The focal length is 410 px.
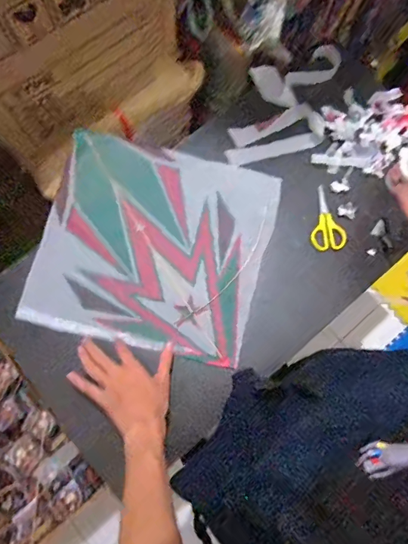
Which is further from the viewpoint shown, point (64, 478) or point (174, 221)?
point (64, 478)

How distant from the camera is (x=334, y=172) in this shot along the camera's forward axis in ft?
2.318

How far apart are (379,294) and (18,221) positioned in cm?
115.4

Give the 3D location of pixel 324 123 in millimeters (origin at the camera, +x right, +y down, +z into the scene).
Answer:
(208, -258, 711)

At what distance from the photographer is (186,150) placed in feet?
2.313

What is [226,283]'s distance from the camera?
672mm

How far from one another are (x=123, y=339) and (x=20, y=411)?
46.2cm

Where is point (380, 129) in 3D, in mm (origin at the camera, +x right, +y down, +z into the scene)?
(307, -248, 713)

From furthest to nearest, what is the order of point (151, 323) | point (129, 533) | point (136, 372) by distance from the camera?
point (151, 323)
point (136, 372)
point (129, 533)

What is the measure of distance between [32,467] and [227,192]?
2.299 ft

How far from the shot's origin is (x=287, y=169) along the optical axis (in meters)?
0.701

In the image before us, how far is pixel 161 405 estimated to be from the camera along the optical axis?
1.758 feet

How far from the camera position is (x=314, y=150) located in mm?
714

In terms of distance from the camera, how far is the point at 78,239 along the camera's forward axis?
26.49 inches

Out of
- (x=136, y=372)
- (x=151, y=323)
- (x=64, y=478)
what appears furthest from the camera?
(x=64, y=478)

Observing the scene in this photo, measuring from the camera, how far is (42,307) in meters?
0.638

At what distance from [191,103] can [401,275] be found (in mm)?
921

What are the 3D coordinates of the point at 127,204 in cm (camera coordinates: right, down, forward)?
(-12.7, -11.2, 68.5)

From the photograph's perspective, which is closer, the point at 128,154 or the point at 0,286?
the point at 128,154

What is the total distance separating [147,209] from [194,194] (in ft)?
0.279

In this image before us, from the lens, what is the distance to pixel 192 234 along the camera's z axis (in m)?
0.687

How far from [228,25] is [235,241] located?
1.409 ft
